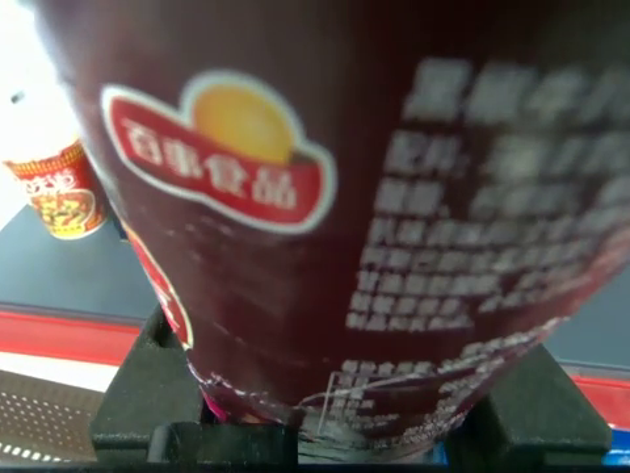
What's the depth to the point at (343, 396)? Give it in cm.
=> It's roughly 6.1cm from the lens.
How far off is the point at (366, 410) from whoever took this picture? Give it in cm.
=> Roughly 6.4cm from the viewpoint.
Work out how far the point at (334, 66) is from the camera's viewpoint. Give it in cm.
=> It's 3.1cm away.
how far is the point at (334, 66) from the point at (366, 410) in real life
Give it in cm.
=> Approximately 5.0cm.
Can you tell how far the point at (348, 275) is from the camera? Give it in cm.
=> 4.4cm, roughly.
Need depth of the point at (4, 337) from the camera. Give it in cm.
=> 35.7cm, roughly.
